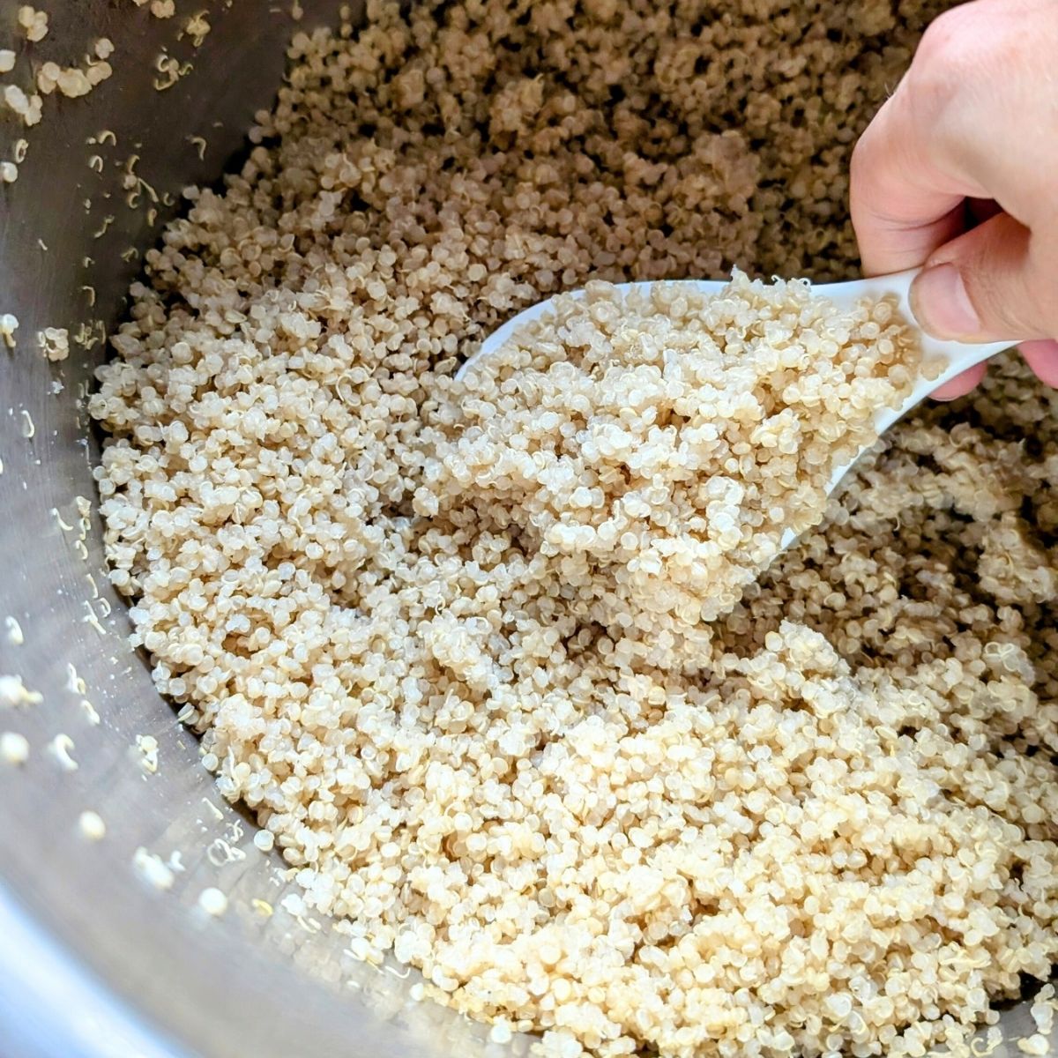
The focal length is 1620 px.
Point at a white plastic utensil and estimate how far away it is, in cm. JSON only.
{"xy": [824, 290], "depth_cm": 32.2}
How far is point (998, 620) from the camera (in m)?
0.339
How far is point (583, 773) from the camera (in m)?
0.311
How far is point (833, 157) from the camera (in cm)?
36.2
